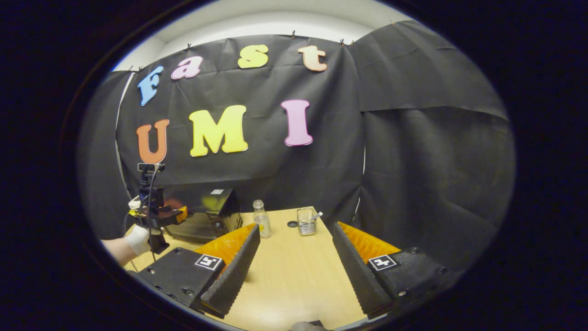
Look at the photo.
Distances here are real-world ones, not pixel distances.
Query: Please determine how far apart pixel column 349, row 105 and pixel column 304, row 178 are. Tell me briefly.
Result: roughly 625 millimeters
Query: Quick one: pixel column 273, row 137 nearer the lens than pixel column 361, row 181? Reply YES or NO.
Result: YES
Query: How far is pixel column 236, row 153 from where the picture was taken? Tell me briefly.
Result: 778 millimeters, roughly.
